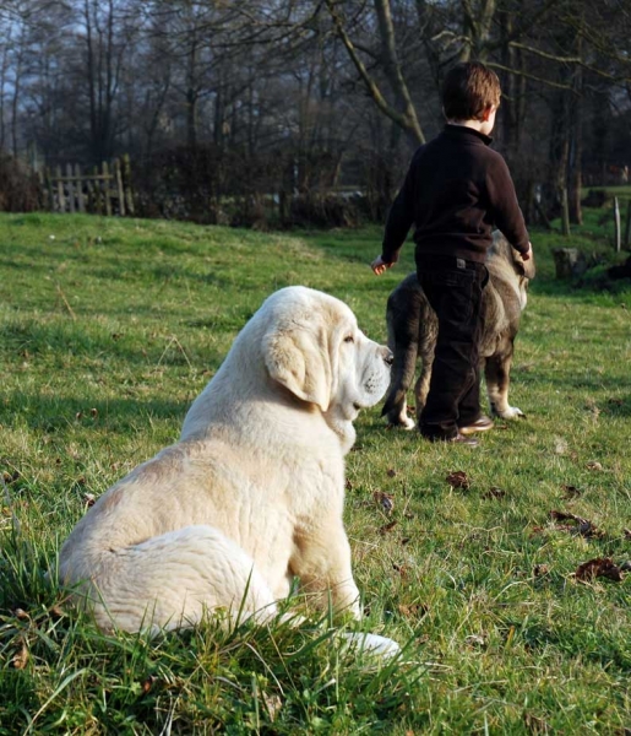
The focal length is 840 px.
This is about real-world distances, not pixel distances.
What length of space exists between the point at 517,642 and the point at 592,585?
0.78m

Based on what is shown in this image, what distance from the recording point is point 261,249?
21.2 meters

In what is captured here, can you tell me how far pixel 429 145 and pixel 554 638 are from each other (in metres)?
4.14

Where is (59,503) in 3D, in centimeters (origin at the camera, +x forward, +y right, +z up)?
(433, -132, -70)

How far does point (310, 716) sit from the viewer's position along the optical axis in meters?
2.50

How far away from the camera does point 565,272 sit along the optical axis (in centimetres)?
1977

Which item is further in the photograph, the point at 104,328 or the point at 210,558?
the point at 104,328

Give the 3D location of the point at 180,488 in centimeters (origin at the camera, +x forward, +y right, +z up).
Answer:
(293, -47, -42)

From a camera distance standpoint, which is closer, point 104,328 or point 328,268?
point 104,328

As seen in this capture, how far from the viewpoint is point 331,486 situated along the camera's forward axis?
3217 mm

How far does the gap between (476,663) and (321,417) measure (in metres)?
1.12

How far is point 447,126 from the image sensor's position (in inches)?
254

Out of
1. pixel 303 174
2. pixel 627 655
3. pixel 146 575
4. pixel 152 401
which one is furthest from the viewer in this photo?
pixel 303 174

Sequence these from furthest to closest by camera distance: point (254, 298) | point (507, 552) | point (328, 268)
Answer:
point (328, 268)
point (254, 298)
point (507, 552)

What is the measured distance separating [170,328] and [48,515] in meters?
7.03

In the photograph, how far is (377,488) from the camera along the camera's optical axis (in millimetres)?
5430

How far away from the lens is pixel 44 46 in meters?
51.1

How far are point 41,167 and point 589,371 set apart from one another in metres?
25.5

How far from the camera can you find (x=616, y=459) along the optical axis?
6.33m

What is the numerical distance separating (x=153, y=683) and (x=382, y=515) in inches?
100

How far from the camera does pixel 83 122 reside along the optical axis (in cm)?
5575

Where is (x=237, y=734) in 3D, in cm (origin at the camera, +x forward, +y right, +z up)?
(242, -23, -105)

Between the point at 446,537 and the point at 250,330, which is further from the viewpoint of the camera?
the point at 446,537
